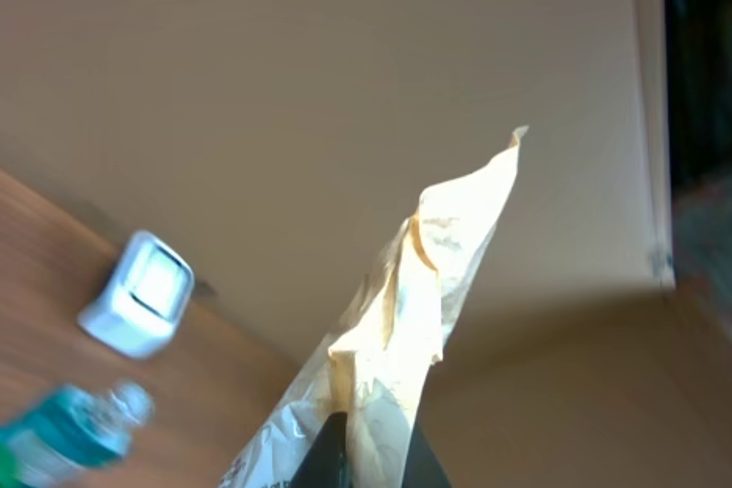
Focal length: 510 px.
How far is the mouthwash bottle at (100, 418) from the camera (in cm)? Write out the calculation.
Actual size ≈ 12.1 cm
Edges: (15, 457), (150, 397)
Size in pixels = sqrt((150 - 15)^2 + (457 - 397)^2) = 148 px
Distance from the camera = focal length * actual size / size in pixels = 510 * 12.1 / 148 = 41.7 cm
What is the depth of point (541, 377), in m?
1.109
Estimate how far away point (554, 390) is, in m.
1.080
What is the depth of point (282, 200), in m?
0.709
